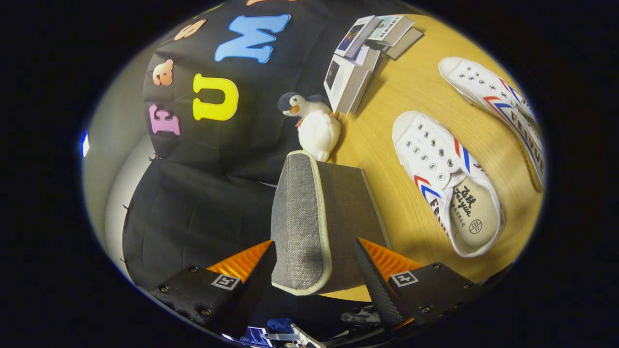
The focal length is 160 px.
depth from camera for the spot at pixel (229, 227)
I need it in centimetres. 81.4 cm
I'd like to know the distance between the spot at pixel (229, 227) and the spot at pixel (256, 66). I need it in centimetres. 100.4 cm
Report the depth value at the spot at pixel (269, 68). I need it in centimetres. 53.3 cm
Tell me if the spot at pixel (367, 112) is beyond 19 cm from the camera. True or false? true
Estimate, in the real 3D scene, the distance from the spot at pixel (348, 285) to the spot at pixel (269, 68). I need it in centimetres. 87.8 cm
